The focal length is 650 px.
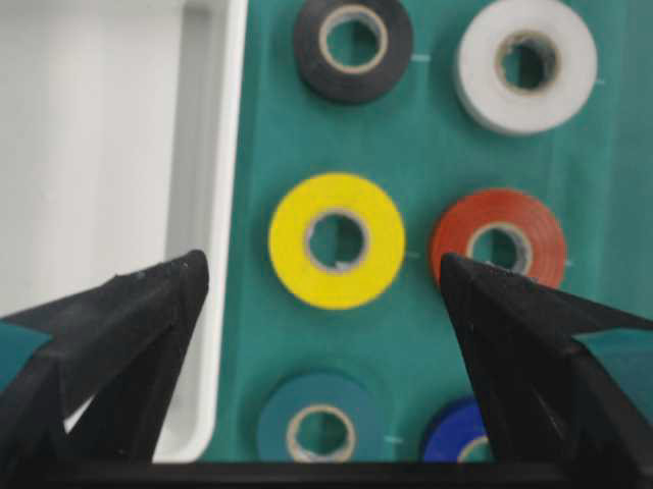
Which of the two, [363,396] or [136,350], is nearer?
[136,350]

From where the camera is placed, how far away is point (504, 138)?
1.244 ft

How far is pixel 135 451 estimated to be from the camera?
12.3cm

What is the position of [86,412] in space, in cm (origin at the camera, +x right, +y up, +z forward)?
(-4.6, -3.4, 12.9)

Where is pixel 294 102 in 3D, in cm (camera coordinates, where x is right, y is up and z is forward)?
(-1.3, 8.0, 37.8)

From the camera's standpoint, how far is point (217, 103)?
0.36 metres

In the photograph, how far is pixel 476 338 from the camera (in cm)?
14.2

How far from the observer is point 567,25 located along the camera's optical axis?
1.181ft

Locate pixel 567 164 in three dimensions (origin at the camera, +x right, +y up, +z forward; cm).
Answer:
(14.7, 4.5, 38.0)

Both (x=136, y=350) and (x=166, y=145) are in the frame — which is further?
(x=166, y=145)

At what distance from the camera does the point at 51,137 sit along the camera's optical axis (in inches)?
14.95

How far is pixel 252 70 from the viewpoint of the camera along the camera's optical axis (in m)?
0.38

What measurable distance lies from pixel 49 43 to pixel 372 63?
19.0 cm

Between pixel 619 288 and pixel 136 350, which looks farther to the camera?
pixel 619 288

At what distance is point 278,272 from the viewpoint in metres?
0.36

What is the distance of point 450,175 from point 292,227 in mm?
99

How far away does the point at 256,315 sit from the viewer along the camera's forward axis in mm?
379

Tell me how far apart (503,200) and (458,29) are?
10.5 cm

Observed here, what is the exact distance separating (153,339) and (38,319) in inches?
1.15

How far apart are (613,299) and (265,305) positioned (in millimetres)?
205

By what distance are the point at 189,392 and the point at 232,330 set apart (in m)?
0.04
